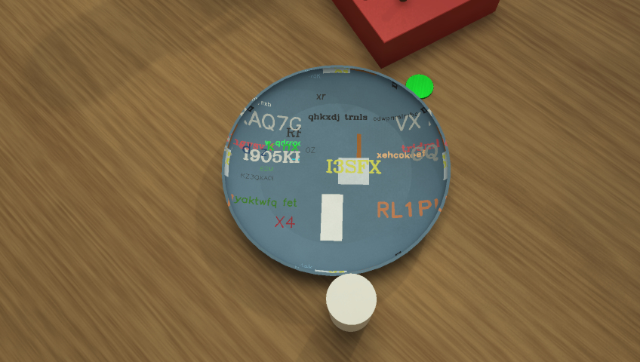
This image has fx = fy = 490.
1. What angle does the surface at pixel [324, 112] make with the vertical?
90°.
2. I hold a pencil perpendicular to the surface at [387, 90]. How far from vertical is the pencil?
37°.
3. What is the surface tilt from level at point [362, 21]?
89°.
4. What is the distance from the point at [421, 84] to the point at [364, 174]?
93 mm.
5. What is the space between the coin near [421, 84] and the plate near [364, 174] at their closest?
13 mm.
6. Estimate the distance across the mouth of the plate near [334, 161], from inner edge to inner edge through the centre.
164 mm.
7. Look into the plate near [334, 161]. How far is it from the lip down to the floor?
16 mm.
